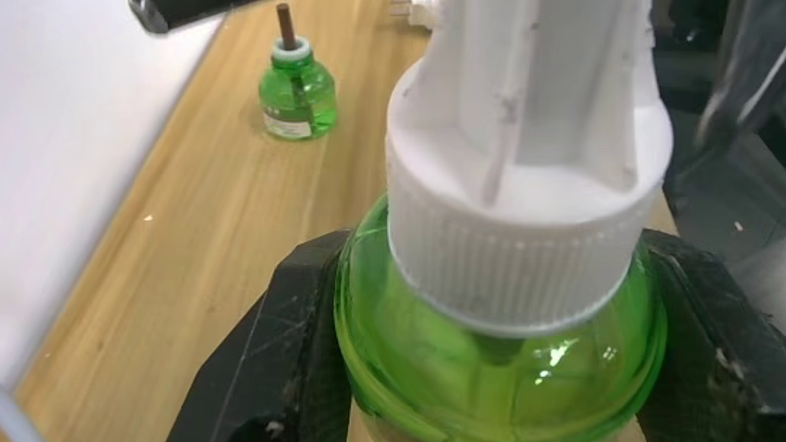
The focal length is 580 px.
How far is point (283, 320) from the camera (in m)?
0.066
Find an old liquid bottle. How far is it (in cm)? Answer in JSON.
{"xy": [295, 92], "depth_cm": 31.6}
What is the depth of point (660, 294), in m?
0.074
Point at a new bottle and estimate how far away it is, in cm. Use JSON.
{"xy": [496, 355], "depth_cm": 6.2}
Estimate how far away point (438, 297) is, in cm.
6.0
